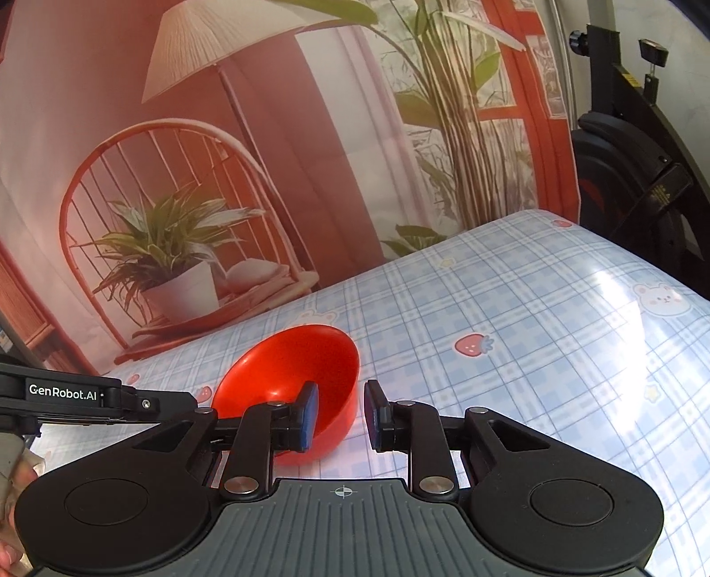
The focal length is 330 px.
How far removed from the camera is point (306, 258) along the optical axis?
524mm

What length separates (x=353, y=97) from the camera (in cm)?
38.1

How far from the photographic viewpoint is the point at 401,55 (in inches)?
13.70

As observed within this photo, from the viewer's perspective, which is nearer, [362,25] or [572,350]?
[572,350]

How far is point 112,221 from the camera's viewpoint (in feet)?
1.405

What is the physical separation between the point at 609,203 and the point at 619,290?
0.430 metres

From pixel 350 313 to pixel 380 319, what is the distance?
40 mm

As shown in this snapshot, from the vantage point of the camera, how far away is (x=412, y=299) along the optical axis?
0.322 metres

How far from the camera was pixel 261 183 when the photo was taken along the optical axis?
43.8 centimetres

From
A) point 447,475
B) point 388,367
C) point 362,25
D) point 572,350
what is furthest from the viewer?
point 362,25

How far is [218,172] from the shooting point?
419 mm

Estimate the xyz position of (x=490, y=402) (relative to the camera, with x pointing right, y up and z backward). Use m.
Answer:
(0.101, -0.062, -0.200)

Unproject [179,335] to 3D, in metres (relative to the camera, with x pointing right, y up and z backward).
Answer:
(-0.295, -0.047, -0.560)

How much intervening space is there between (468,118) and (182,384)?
1.728 ft

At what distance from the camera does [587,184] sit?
51.0 centimetres

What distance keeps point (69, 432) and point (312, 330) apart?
1.536 feet

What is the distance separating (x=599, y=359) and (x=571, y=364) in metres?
0.024

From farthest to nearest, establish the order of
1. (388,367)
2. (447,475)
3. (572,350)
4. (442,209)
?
(442,209) > (388,367) > (572,350) > (447,475)

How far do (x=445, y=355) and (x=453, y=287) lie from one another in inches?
3.45

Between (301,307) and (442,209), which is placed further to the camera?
(442,209)

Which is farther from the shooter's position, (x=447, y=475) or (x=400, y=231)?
(x=400, y=231)

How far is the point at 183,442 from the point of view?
69mm

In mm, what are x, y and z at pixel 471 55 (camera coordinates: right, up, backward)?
(187, 363, -342)
